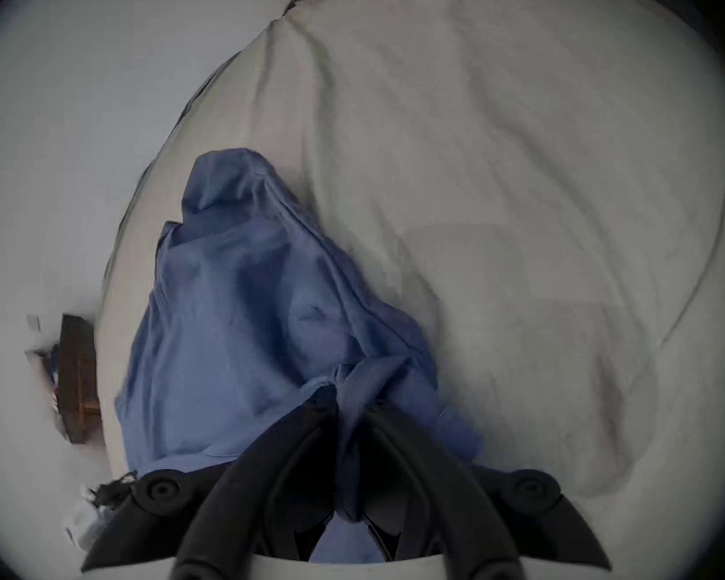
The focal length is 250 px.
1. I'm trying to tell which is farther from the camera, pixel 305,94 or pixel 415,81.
pixel 305,94
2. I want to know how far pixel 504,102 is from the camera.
98 mm
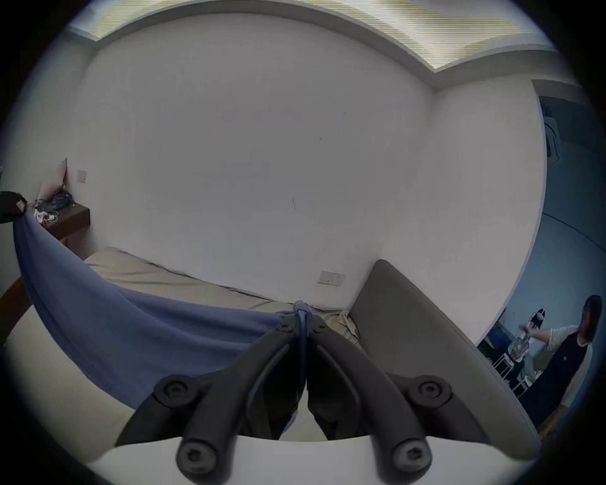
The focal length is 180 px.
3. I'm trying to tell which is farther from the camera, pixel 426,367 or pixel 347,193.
pixel 347,193
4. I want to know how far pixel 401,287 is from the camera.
849 mm
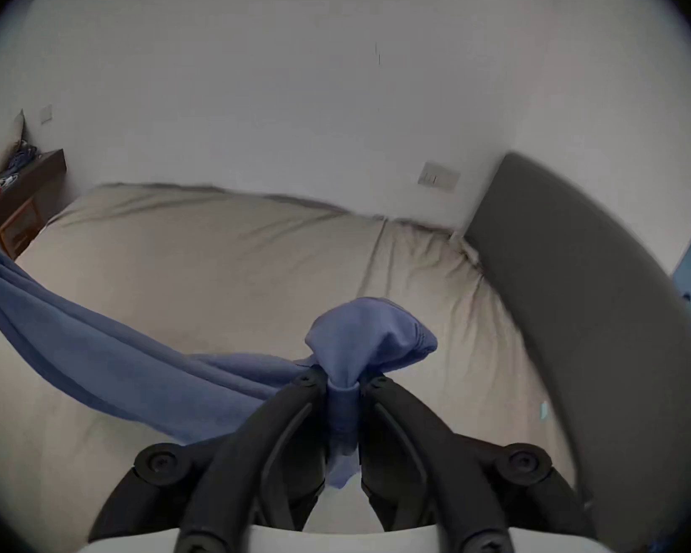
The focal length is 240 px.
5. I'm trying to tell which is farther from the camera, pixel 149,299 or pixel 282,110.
pixel 282,110
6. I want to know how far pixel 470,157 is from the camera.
849 mm
